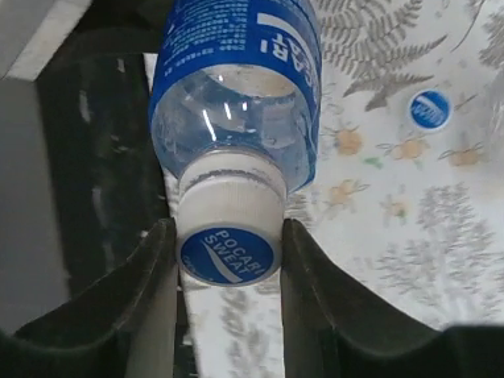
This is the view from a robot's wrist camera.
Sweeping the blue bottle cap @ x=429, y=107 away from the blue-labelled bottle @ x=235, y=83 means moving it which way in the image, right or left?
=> right
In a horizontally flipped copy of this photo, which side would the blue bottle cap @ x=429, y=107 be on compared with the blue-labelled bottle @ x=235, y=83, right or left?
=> left
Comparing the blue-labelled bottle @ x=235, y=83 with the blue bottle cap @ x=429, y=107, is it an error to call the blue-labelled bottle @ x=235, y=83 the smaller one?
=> yes
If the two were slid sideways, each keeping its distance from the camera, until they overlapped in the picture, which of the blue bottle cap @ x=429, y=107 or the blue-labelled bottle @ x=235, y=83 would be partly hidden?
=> the blue bottle cap
